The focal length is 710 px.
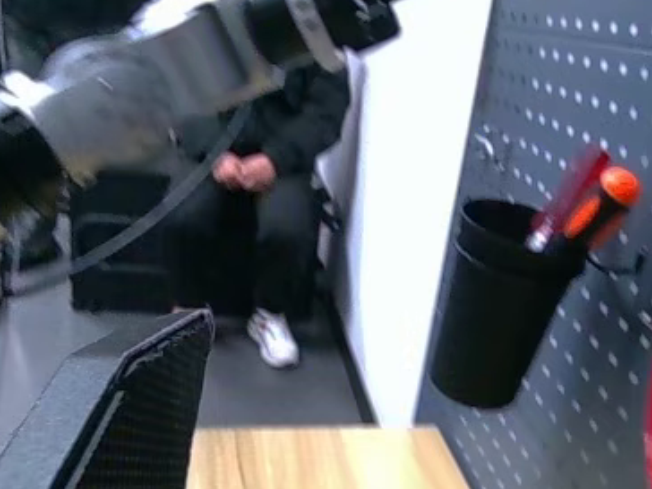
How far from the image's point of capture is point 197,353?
0.325 feet

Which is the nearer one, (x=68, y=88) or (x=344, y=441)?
(x=68, y=88)

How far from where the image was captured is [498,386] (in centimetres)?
42.0

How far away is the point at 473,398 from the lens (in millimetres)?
429

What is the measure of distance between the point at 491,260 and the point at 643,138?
120mm

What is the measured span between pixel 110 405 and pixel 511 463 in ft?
1.816

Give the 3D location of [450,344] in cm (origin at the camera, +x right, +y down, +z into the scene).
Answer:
(7.7, 6.1, 42.7)

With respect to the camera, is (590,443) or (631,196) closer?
(631,196)

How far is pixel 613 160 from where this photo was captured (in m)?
0.434

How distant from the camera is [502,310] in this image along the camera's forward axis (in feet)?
1.286

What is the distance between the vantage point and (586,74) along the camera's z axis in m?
0.472

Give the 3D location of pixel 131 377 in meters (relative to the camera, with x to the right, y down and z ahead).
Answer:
(-0.020, 0.014, 0.076)

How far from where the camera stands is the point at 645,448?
0.388m

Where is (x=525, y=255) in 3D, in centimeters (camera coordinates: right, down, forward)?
(10.7, 0.6, 37.1)

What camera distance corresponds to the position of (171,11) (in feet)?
1.174

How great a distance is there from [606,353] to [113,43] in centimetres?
33.2

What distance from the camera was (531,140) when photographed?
558 mm

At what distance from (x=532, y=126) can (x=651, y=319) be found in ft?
0.712

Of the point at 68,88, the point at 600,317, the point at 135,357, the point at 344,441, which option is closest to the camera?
the point at 135,357

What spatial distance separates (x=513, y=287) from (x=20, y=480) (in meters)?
0.345

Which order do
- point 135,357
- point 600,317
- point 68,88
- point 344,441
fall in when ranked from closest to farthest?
point 135,357, point 68,88, point 600,317, point 344,441

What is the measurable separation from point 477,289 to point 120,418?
34.1 centimetres

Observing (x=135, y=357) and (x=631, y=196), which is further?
(x=631, y=196)
